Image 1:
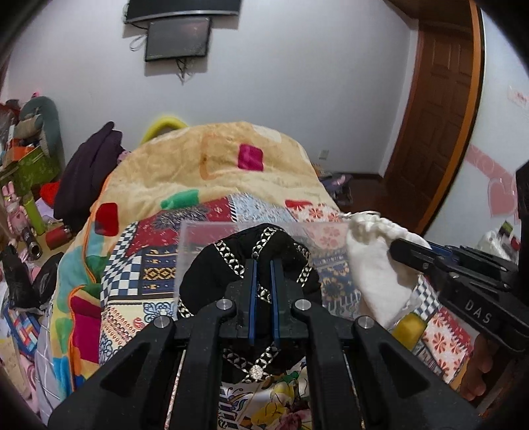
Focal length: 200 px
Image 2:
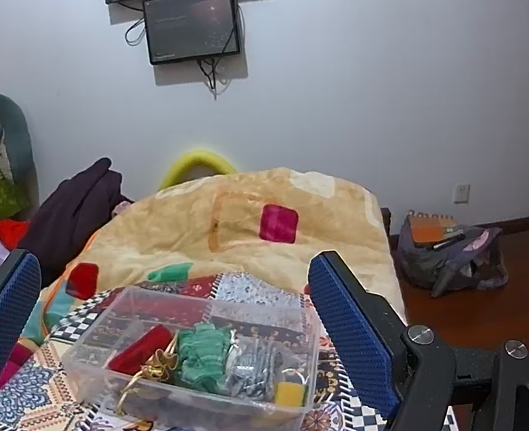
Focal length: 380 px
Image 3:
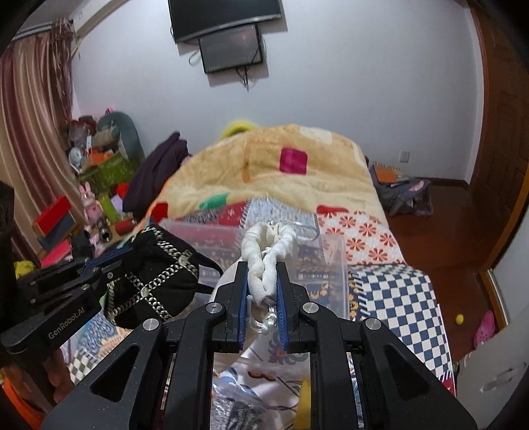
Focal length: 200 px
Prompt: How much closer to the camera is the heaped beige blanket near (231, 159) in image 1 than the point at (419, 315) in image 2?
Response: 75.7 cm.

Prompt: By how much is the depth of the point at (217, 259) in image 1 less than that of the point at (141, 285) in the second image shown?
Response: 52.3 cm.

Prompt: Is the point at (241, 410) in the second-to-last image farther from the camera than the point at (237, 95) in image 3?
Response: No.

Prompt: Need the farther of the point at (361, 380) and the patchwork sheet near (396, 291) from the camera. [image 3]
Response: The patchwork sheet near (396, 291).

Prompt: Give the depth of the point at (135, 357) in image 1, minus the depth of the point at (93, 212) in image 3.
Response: -80.4 cm.

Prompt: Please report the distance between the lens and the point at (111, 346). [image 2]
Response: 43.5 cm.

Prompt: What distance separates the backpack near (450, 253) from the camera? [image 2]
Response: 136.8 cm.

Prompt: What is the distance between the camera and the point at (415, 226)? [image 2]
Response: 153.0 cm.

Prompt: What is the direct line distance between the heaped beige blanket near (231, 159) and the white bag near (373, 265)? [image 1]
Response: 52.1 cm.

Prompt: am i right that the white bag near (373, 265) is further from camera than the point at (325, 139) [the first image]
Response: No.

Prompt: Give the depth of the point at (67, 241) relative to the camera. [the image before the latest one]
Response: 89.7 cm.

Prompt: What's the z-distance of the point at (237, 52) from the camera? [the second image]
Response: 142.8 cm.

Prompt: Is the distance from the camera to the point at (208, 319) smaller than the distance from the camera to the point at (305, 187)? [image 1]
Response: Yes.

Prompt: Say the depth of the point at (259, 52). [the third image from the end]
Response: 103.9 cm.

